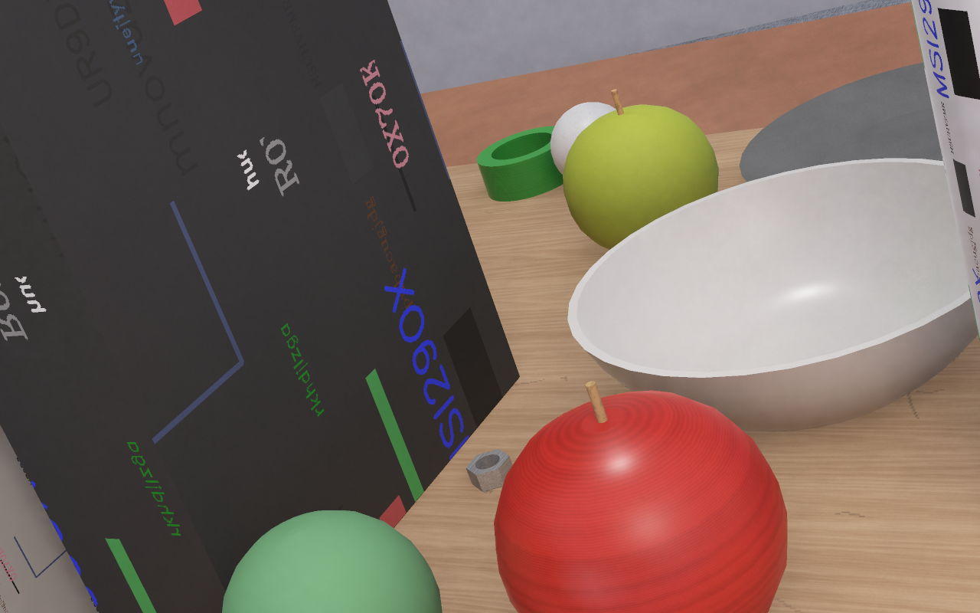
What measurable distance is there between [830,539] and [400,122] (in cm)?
19.3

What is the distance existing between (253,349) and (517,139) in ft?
1.121

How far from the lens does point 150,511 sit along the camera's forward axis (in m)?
0.386

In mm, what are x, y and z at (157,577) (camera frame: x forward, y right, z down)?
(401, -94, 76)

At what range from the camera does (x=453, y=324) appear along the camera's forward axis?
48.7 centimetres

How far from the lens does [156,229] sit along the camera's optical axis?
14.75 inches

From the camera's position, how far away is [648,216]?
0.554 m

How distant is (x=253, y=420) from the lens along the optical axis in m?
0.402

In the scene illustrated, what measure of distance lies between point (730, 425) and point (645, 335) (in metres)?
0.138

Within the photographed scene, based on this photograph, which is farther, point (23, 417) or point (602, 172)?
point (602, 172)

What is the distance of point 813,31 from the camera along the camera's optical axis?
2.594 feet

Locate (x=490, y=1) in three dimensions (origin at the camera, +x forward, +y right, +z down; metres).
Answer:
(3.451, 0.001, -0.738)

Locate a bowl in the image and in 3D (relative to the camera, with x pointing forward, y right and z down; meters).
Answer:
(787, 295), at (0.494, 0.103, -0.004)

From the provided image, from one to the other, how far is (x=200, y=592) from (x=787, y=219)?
0.787 ft

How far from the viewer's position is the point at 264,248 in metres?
0.409

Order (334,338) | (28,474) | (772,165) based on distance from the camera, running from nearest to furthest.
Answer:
(28,474)
(334,338)
(772,165)

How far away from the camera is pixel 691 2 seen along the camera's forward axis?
10.856 feet

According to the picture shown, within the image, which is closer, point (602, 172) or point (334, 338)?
point (334, 338)
